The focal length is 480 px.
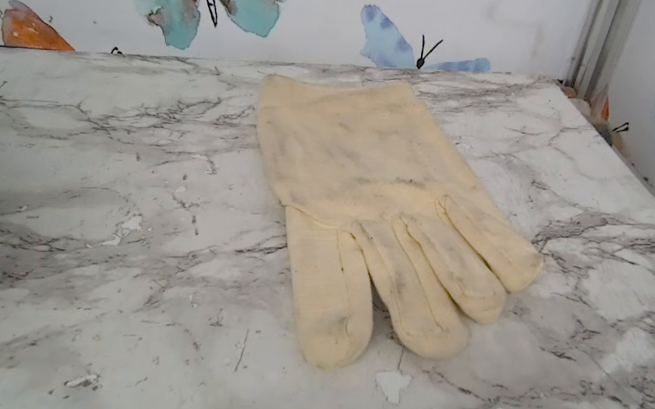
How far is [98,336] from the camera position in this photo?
225 mm

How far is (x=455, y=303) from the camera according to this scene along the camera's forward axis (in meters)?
0.230

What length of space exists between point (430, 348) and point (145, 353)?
124 mm

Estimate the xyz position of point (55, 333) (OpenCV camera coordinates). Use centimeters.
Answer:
(-11.7, 5.3, 22.6)

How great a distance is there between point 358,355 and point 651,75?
0.386 meters

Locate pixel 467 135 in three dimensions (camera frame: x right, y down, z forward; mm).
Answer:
(112, -51, 367)

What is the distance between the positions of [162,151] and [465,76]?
0.918ft

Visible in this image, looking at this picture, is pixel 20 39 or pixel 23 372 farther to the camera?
pixel 20 39

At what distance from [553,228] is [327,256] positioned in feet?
0.482

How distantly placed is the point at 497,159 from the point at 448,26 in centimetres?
17.1

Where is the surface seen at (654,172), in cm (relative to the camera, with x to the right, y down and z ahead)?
(29.8, -2.8, 40.0)

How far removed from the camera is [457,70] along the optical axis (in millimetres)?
476

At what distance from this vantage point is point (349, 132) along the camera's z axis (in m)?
0.338

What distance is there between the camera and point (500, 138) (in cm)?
36.7

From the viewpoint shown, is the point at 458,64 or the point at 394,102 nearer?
the point at 394,102

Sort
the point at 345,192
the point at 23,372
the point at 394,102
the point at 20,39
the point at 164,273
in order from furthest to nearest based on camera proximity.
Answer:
the point at 20,39 → the point at 394,102 → the point at 345,192 → the point at 164,273 → the point at 23,372

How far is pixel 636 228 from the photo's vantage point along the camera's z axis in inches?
11.36

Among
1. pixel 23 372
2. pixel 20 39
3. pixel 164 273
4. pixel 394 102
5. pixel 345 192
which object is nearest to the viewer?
pixel 23 372

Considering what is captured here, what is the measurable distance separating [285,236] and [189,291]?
0.058 meters

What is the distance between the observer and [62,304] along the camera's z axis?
0.781 ft

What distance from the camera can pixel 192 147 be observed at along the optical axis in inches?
13.40

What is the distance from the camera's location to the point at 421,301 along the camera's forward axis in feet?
0.727

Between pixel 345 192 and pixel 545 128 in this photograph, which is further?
pixel 545 128
